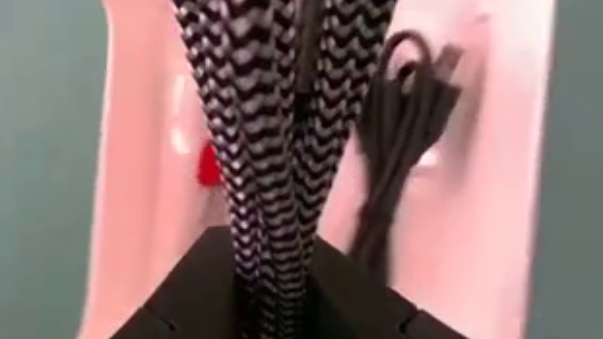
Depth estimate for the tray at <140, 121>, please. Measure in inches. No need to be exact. About 10 inches.
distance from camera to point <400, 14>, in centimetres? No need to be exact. 26 centimetres or so.
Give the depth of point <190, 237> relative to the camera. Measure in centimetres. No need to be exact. That's 26 centimetres.
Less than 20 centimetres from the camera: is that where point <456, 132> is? no
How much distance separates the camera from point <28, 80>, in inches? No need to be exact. Maybe 11 inches.
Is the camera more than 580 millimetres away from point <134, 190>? no
